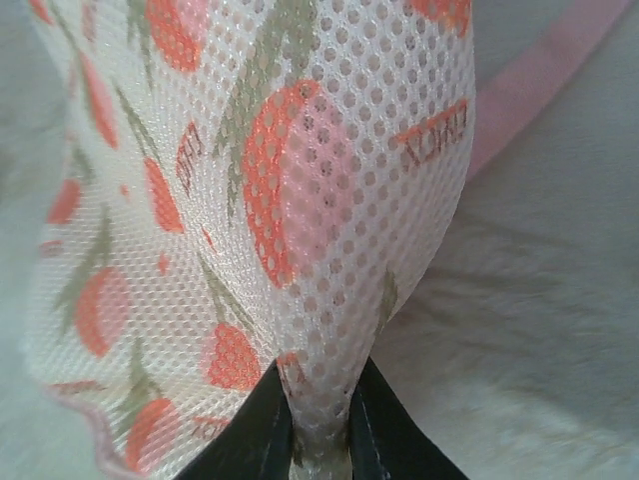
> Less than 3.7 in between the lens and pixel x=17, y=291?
no
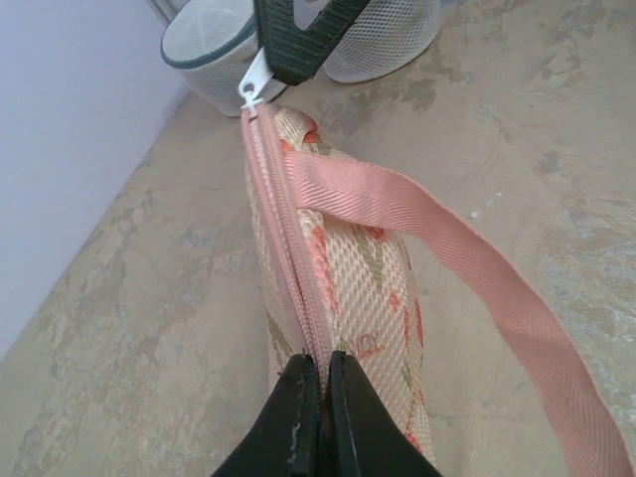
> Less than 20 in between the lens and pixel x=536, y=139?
yes
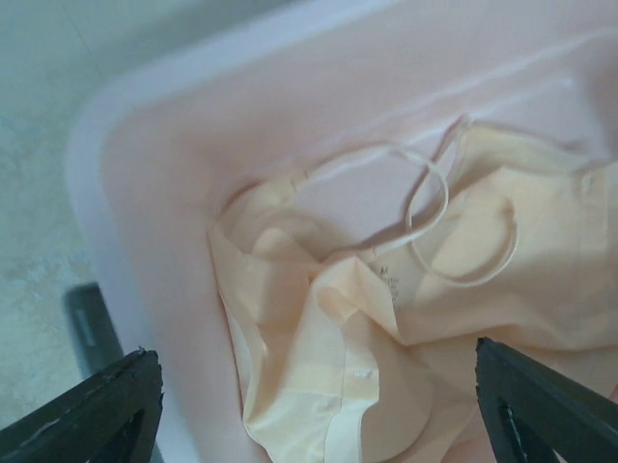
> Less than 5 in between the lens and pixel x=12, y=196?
no
